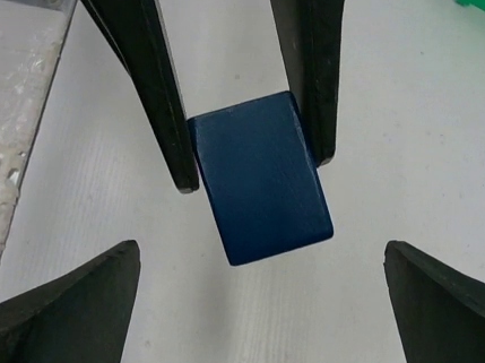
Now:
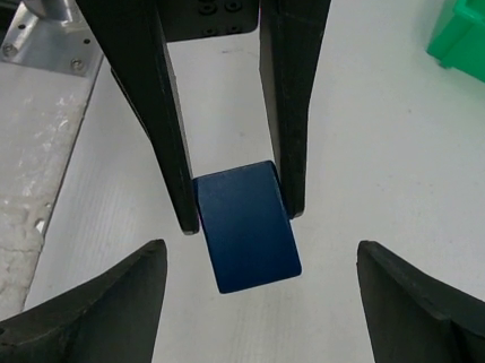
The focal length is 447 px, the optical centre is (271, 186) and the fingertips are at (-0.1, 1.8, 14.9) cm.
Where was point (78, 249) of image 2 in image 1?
[57, 202]
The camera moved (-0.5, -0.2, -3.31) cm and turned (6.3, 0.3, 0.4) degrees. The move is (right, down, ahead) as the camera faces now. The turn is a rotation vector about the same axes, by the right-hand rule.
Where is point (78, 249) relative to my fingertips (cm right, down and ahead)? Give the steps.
Match in image 1: (57, 202)
Lens distortion: small
With the camera's turn undone = (57, 202) rotated by (-6.3, -0.3, -0.4) degrees = (52, 253)
Disparity in x = 52 - 78 = -26 px
Pixels from centre = 52 - 271 = -219 px
Depth = (focal length * move right - pixels from centre * move ahead) / disparity = (447 * (-0.5) - (-219) * (-3.31)) / (-26) = (-223.5 - 724.89) / (-26) = -948.39 / (-26) = 36.5 cm
Right of the camera = (x - centre x) * depth / focal length = (78 - 271) * 36.5 / 447 = -15.8 cm
Down from the camera = (y - centre y) * depth / focal length = (249 - 186) * 36.5 / 447 = 5.1 cm
From the fingertips = (right, down, depth) - fingertips = (-15.8, 5.1, 36.5) - (-0.1, 1.8, 14.9) = (-15.7, 3.3, 21.6) cm
Would the fingertips close on that exact spot? no
